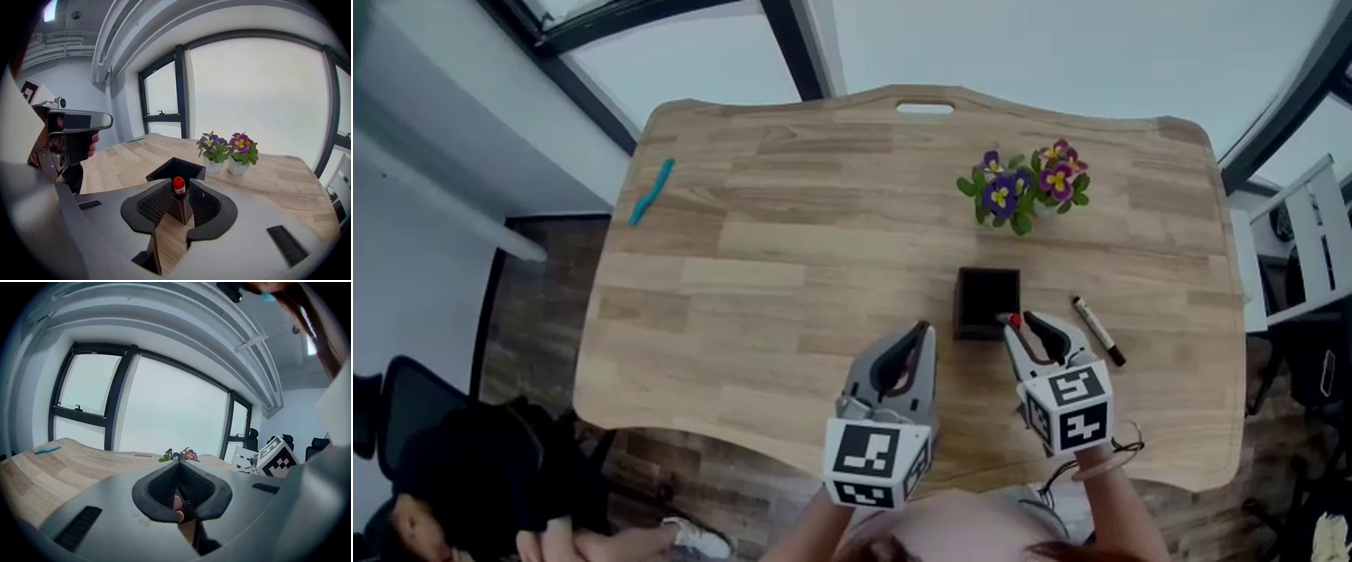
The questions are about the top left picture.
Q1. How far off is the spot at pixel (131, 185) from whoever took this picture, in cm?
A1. 25.3 cm

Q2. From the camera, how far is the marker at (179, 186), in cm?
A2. 11.1 cm

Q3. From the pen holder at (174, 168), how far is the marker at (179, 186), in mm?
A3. 95 mm

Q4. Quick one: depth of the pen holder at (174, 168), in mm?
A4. 204 mm

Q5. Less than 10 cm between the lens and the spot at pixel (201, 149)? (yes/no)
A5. no

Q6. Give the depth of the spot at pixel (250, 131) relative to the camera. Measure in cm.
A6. 63.1 cm

